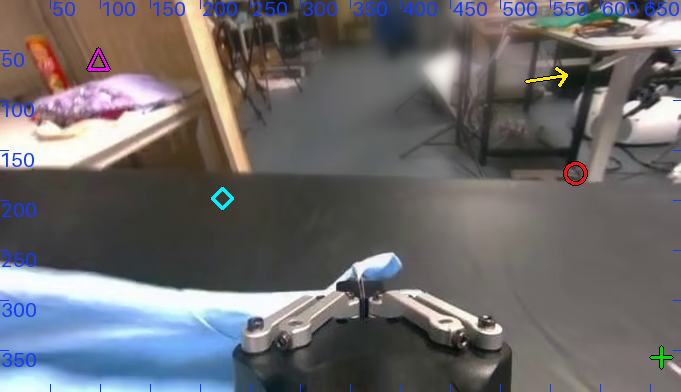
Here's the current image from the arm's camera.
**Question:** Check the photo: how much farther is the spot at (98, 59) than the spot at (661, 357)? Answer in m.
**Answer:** 1.1 metres

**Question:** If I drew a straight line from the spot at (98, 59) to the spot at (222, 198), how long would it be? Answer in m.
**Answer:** 1.3 metres

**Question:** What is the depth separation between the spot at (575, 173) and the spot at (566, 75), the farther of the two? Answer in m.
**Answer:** 1.2 metres

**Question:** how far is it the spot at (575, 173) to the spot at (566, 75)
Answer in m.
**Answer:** 1.7 metres

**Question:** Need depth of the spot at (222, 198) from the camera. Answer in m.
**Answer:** 0.5 metres

